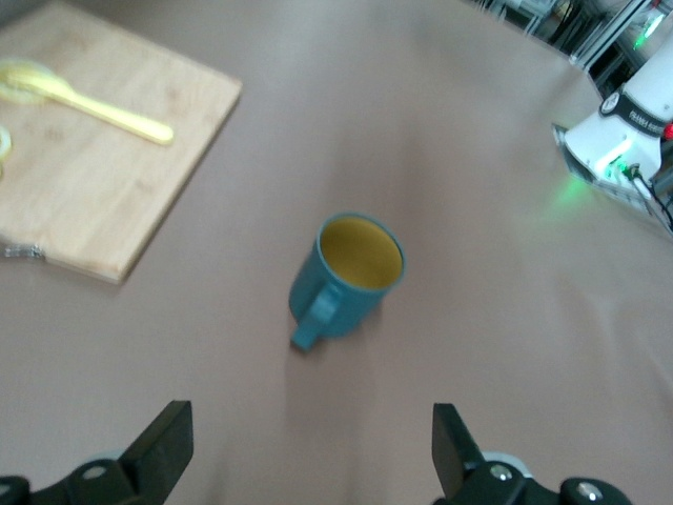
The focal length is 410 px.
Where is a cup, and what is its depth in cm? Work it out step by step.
Location: (353, 263)
Opposite edges: (296, 320), (385, 226)
Apparent span = √((385 − 296)² + (320 − 226)²) = 129 px
Real span ≈ 12.0 cm
Depth = focal length × real span ÷ apparent span = 410 × 12.0 ÷ 129 = 38.1 cm
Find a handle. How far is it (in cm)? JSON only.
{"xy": [319, 316], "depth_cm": 31.8}
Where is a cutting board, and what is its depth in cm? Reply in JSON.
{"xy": [89, 188], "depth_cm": 37.1}
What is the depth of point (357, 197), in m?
0.533
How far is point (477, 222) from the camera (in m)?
0.607
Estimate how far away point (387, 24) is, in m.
0.933
